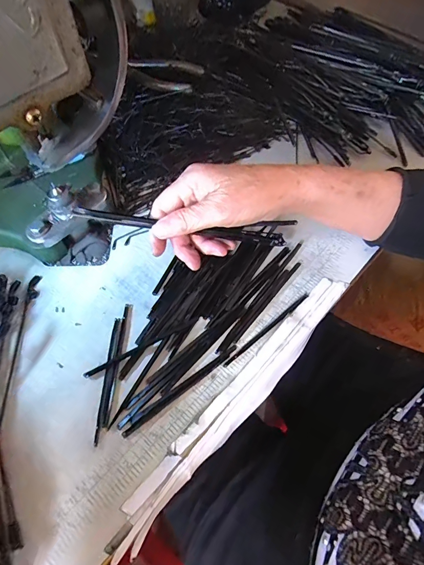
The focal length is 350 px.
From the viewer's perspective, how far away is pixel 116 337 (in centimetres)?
29.4

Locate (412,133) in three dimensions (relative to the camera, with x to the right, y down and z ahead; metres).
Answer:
(0.230, -0.171, 0.405)

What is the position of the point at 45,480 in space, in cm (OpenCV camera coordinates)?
(-11.7, 13.9, 24.8)

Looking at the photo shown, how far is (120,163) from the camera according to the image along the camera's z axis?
378 millimetres

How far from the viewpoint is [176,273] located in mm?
326

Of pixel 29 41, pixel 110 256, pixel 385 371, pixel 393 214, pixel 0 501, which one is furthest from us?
pixel 385 371

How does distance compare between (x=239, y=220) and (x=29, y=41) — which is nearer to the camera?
(x=29, y=41)

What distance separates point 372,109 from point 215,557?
0.514m

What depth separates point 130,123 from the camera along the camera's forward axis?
0.378 meters

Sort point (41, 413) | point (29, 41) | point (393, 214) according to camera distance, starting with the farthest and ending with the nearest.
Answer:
point (393, 214), point (41, 413), point (29, 41)

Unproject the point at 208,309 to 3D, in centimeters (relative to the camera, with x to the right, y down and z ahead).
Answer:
(-0.3, 2.3, 30.5)

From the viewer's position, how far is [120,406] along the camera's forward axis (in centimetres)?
27.0

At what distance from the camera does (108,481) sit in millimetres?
248

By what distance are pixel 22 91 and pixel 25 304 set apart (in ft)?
0.592

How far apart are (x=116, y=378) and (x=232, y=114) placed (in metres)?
0.310

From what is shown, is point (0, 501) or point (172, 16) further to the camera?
point (172, 16)

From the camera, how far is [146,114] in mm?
381

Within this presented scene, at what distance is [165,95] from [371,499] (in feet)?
1.336

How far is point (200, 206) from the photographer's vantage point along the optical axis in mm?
273

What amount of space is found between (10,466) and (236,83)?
1.448 ft

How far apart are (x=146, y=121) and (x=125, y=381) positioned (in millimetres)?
271

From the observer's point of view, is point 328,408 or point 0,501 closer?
point 0,501

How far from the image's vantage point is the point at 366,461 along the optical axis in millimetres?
251
